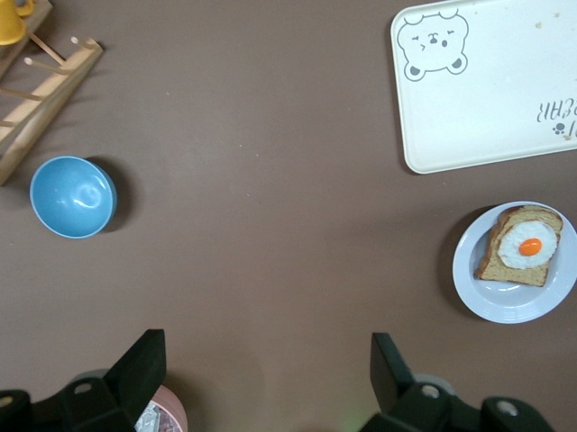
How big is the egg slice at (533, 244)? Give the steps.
Actual span ≈ 9.4 cm
Edge pixels: (499, 244), (556, 244)
Apparent span = 556 − 499 = 57 px
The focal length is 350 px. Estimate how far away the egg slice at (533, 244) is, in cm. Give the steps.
Distance = focal length × actual span / apparent span = 350 × 9.4 / 57 = 57.7 cm
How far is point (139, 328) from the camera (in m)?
0.66
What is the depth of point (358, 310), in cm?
65.0
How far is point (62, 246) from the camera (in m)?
0.63
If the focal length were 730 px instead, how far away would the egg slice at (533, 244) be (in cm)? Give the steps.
Distance = focal length × actual span / apparent span = 730 × 9.4 / 57 = 120.4 cm
